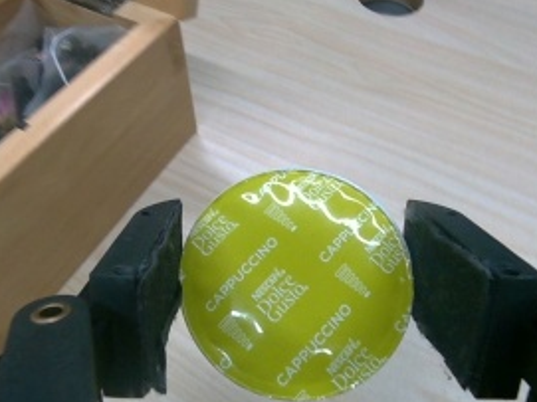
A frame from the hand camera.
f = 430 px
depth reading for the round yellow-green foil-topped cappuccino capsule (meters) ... 0.082
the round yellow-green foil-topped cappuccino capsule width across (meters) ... 0.044
